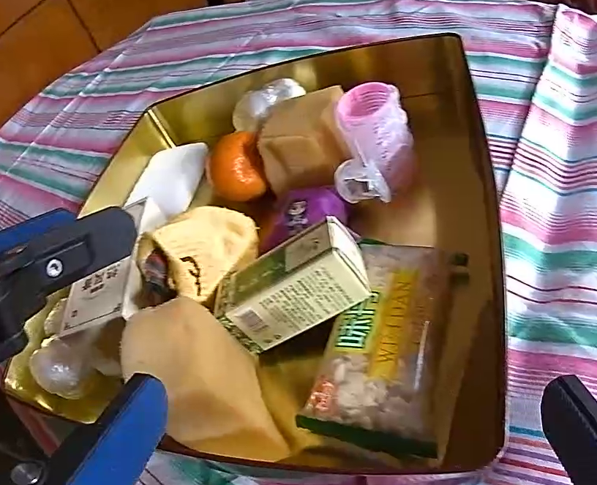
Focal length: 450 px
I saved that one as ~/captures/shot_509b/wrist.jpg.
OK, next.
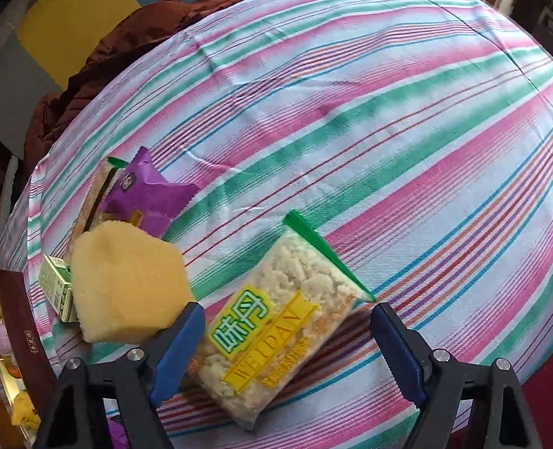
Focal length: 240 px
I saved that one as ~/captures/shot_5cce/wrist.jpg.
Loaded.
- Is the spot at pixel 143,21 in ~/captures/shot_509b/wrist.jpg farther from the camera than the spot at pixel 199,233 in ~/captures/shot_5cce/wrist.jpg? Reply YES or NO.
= YES
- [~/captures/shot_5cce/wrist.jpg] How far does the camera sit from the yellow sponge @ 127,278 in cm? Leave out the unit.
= 9.0
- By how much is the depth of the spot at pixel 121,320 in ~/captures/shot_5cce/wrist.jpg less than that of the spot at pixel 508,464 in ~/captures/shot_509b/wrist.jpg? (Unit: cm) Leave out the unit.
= 7.8
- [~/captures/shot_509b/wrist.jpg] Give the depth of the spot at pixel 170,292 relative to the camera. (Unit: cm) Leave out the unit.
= 22.8
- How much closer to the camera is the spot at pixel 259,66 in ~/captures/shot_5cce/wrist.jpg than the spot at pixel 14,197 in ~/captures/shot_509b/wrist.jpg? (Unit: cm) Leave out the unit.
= 34.4
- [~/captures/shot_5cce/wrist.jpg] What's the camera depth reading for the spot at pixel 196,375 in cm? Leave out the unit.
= 10.9
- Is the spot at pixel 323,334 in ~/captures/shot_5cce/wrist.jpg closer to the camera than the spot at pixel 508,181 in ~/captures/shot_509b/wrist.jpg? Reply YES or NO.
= YES
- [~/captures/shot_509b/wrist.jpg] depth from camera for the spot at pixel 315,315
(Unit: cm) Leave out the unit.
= 20.7
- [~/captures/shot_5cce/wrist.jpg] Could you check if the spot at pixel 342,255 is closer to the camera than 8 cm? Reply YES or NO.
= NO
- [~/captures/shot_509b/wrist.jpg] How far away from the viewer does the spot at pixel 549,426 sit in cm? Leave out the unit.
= 9.5
